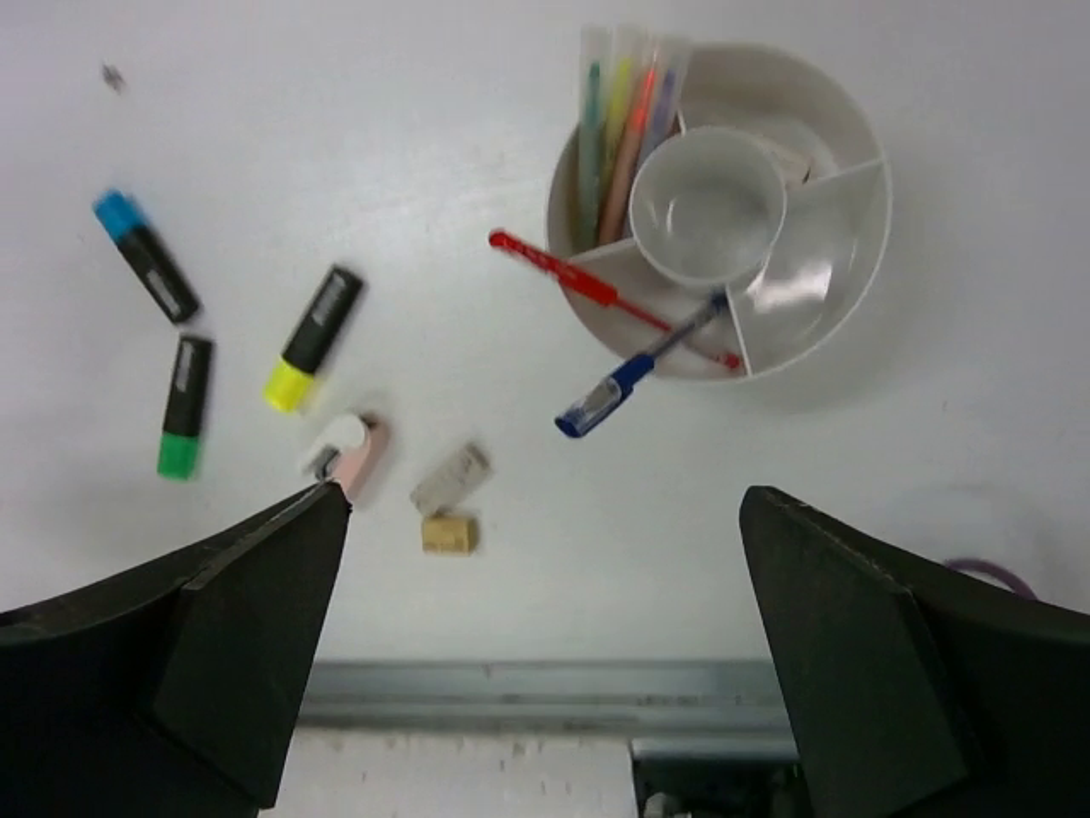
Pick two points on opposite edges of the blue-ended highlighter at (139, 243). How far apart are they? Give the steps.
Actual size ≈ 10.7 cm
Endpoints: (106, 194), (188, 318)
Size in the image = √((188 - 106)² + (318 - 194)²) = 149 px
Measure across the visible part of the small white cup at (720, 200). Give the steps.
Actual size ≈ 6.1 cm
Endpoints: (637, 243), (778, 172)
Size in the image = √((778 - 637)² + (243 - 172)²) = 158 px
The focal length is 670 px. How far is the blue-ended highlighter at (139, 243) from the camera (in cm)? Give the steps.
Depth = focal length × actual size / size in the image = 670 × 10.7 / 149 = 48.1 cm
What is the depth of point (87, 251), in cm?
49.9
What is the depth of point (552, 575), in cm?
42.9
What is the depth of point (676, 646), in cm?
41.3
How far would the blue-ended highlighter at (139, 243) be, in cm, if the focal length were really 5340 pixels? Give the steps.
Depth = focal length × actual size / size in the image = 5340 × 10.7 / 149 = 383.5 cm
